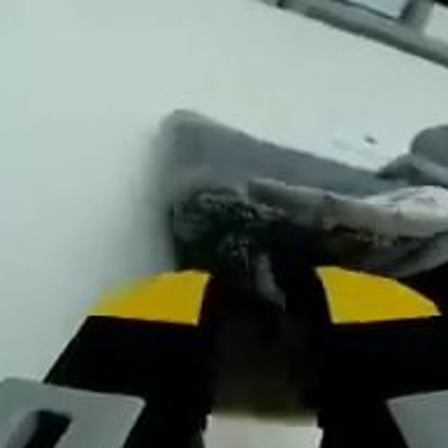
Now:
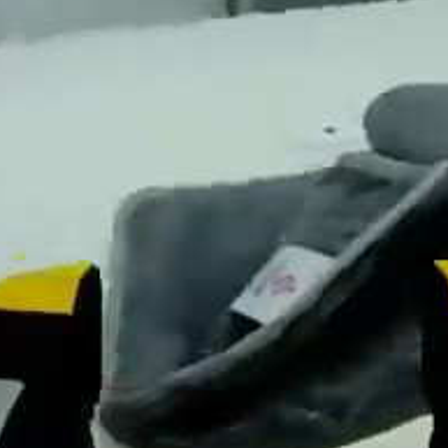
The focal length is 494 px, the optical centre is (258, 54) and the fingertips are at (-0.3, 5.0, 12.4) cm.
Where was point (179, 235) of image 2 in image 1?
[232, 167]
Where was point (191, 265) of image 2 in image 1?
[242, 195]
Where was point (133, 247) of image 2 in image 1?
[181, 152]
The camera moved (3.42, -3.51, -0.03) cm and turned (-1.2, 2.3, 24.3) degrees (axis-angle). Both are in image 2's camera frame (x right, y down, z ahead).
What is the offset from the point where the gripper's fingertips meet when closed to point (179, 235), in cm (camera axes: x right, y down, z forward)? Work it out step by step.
Match in image 1: (232, 167)
Lens distortion: significant, but it mostly cancels in the depth
With the camera's turn undone = (232, 167) rotated by (1.2, -2.3, -24.3) degrees = (259, 161)
Disparity in x = 259 - 179 = 80 px
Pixels from centre = 259 - 258 = 1 px
Depth = (focal length * move right - pixels from centre * move ahead) / disparity = (494 * 3.42 - 1 * (-0.03)) / 80 = (1689.48 - (-0.03)) / 80 = 1689.51 / 80 = 21.1 cm
Right of the camera ≈ -3.6 cm
Down from the camera ≈ 8.2 cm
From the fingertips = (right, down, depth) - fingertips = (-3.6, 8.2, 21.1) - (-0.3, 5.0, 12.4) = (-3.3, 3.2, 8.7) cm
Between the fingers? no
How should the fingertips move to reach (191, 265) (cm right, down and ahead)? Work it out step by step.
Match in image 1: (242, 195)
Lens distortion: significant, but it mostly cancels in the depth
With the camera's turn undone = (242, 195) rotated by (1.2, -2.3, -24.3) degrees = (280, 182)
Disparity in x = 280 - 191 = 89 px
Pixels from centre = 280 - 258 = 22 px
Depth = (focal length * move right - pixels from centre * move ahead) / disparity = (494 * 3.42 - 22 * (-0.03)) / 89 = (1689.48 - (-0.66)) / 89 = 1690.14 / 89 = 19.0 cm
Right of the camera ≈ -2.8 cm
Down from the camera ≈ 8.8 cm
From the fingertips = (right, down, depth) - fingertips = (-2.8, 8.8, 19.0) - (-0.3, 5.0, 12.4) = (-2.5, 3.8, 6.6) cm
Between the fingers? no
